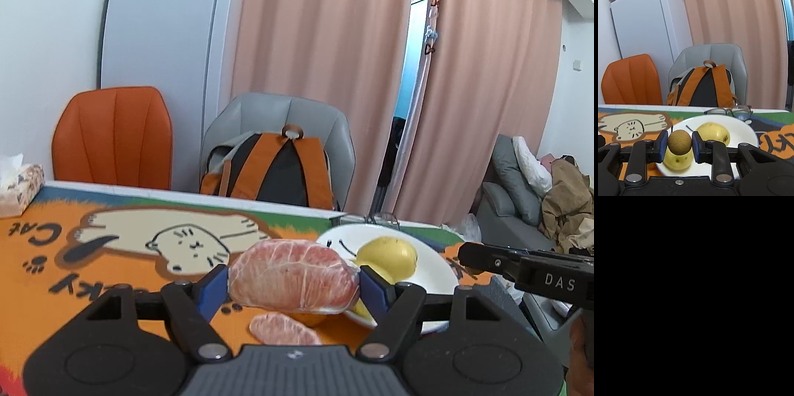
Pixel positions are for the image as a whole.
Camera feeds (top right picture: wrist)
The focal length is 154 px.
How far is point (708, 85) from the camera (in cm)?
72.2
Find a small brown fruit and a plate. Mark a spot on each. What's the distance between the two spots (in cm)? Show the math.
Small brown fruit: pixel (679, 142), depth ≈ 12.4 cm
Plate: pixel (745, 128), depth ≈ 30.4 cm
Gap across the image ≈ 14.4 cm
Depth gap = 30.4 - 12.4 = 18.0 cm
Total distance = √(gap across the image² + depth gap²) = √(14.4² + 18.0²) = 23.1 cm
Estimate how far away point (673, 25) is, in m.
1.02
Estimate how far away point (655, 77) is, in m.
1.08
